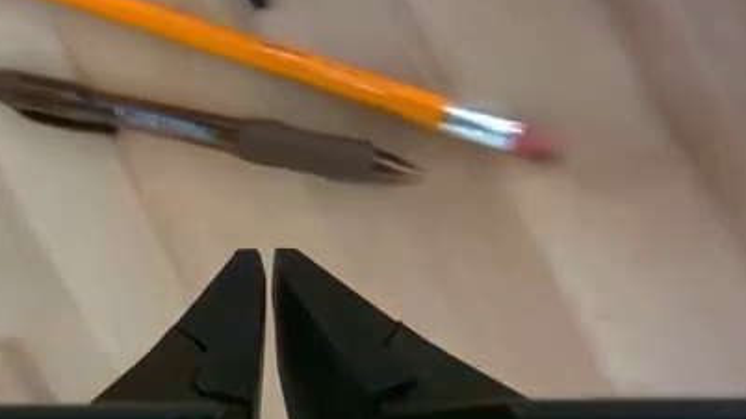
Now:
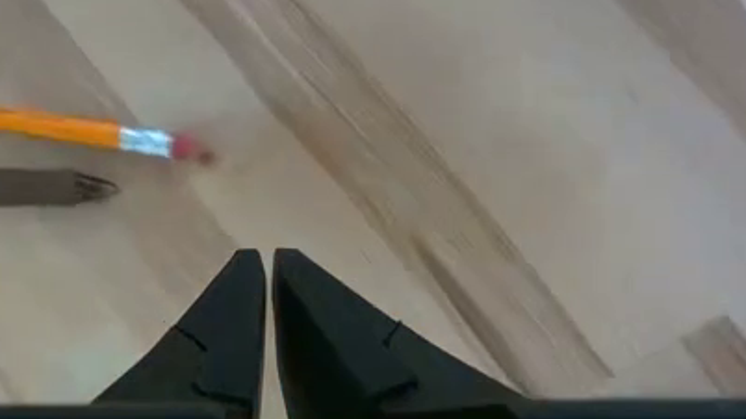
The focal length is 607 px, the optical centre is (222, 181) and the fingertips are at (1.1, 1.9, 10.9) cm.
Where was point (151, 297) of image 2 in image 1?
[421, 301]
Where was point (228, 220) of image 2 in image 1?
[550, 238]
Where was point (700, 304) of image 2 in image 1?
out of view
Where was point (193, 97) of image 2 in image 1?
[551, 81]
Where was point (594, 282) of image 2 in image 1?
out of view
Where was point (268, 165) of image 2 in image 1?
[629, 182]
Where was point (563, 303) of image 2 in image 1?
out of view
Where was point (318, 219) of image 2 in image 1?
[676, 259]
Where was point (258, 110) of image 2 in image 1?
[638, 112]
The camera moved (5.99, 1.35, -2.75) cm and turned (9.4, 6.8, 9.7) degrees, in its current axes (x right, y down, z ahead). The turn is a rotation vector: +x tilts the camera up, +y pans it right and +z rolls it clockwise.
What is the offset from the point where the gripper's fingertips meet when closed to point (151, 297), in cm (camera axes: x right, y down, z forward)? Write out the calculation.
Match in image 1: (421, 301)
Lens distortion: small
Without the rotation = (421, 301) rotated by (-9.4, -6.8, -9.7) degrees = (376, 372)
Shift in x = 376 - 151 = 225 px
Pixels from centre = 376 - 222 = 154 px
Depth = (focal length * move right - pixels from centre * move ahead) / shift = (607 * 5.99 - 154 * (-2.75)) / 225 = (3635.93 - (-423.5)) / 225 = 4059.43 / 225 = 18.0 cm
Right of the camera = (x - centre x) * depth / focal length = (151 - 222) * 18.0 / 607 = -2.1 cm
Down from the camera = (y - centre y) * depth / focal length = (297 - 181) * 18.0 / 607 = 3.4 cm
From the fingertips = (right, down, depth) - fingertips = (-2.1, 3.4, 18.0) - (1.1, 1.9, 10.9) = (-3.2, 1.5, 7.1) cm
Between the fingers? no
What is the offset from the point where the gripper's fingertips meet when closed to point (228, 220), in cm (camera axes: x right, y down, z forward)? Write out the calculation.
Match in image 1: (550, 238)
Lens distortion: small
Without the rotation = (550, 238) rotated by (-9.4, -6.8, -9.7) degrees = (481, 285)
Shift in x = 481 - 228 = 253 px
Pixels from centre = 481 - 222 = 259 px
Depth = (focal length * move right - pixels from centre * move ahead) / shift = (607 * 5.99 - 259 * (-2.75)) / 253 = (3635.93 - (-712.25)) / 253 = 4348.18 / 253 = 17.2 cm
Right of the camera = (x - centre x) * depth / focal length = (228 - 222) * 17.2 / 607 = 0.2 cm
Down from the camera = (y - centre y) * depth / focal length = (220 - 181) * 17.2 / 607 = 1.1 cm
From the fingertips = (right, down, depth) - fingertips = (0.2, 1.1, 17.2) - (1.1, 1.9, 10.9) = (-0.9, -0.8, 6.3) cm
Between the fingers? no
